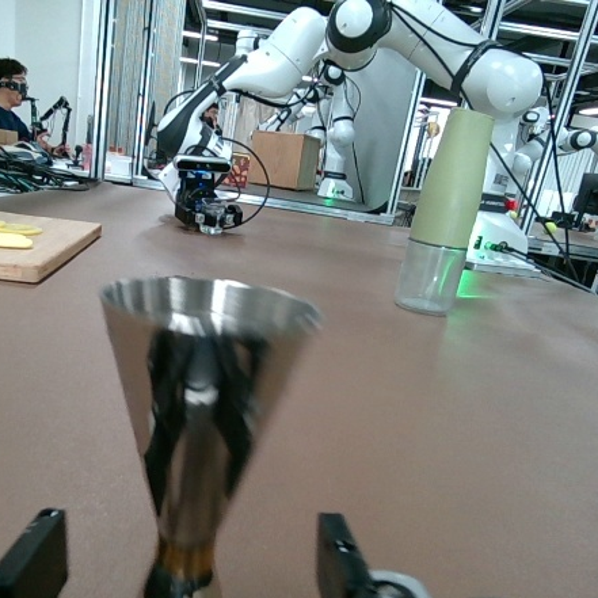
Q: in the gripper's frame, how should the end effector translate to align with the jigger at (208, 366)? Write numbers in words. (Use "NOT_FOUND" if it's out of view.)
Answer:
Right: one centimetre / up: six centimetres
